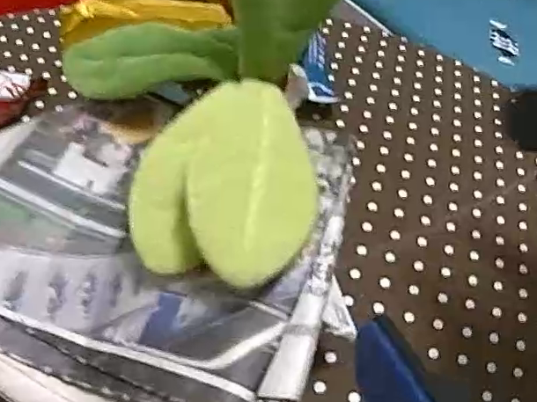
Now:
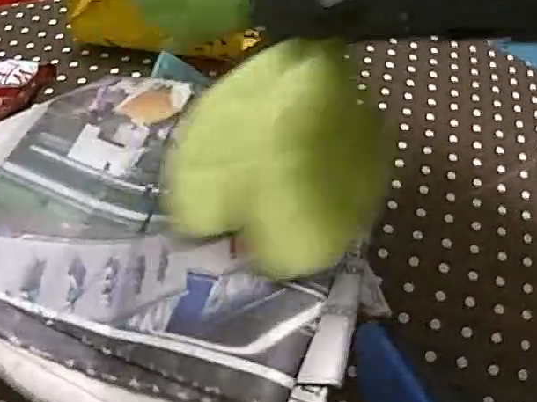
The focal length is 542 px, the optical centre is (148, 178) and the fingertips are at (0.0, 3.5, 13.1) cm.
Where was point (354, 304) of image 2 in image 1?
[317, 324]
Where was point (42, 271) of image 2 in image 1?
[25, 282]
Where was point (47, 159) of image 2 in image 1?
[33, 175]
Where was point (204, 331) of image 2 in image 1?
[172, 344]
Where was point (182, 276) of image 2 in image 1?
[154, 291]
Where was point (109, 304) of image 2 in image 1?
[87, 316]
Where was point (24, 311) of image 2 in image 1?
[6, 320]
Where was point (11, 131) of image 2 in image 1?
[0, 147]
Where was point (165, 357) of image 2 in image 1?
[135, 368]
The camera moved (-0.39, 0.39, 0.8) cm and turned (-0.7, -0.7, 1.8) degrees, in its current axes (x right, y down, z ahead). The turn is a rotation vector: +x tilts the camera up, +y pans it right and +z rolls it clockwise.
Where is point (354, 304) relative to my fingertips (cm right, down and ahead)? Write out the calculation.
In image 1: (317, 324)
Lens distortion: too large to triangulate
Depth by eye ~ 12.0 cm
Right of the camera ~ 4.9 cm
Down from the camera ~ 3.0 cm
From the fingertips = (right, down, depth) - fingertips = (4.9, 3.0, 12.0) - (0.0, 3.5, 13.1) = (4.9, -0.5, -1.1) cm
Is that point where the fingertips would close? maybe
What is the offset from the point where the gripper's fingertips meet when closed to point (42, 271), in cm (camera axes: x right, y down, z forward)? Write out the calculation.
In image 1: (25, 282)
Lens distortion: small
With the camera's turn undone = (25, 282) rotated by (0.7, 0.7, -1.8) degrees = (35, 279)
Parallax in y = 279 - 271 = 8 px, too small to triangulate
Depth by eye ~ 14.1 cm
Right of the camera = (x - centre x) * depth / focal length = (42 - 148) * 14.1 / 542 = -2.8 cm
Down from the camera = (y - centre y) * depth / focal length = (271 - 178) * 14.1 / 542 = 2.4 cm
From the fingertips = (right, down, depth) - fingertips = (-2.8, 2.4, 14.1) - (0.0, 3.5, 13.1) = (-2.8, -1.1, 1.0) cm
Is that point where the fingertips would close? maybe
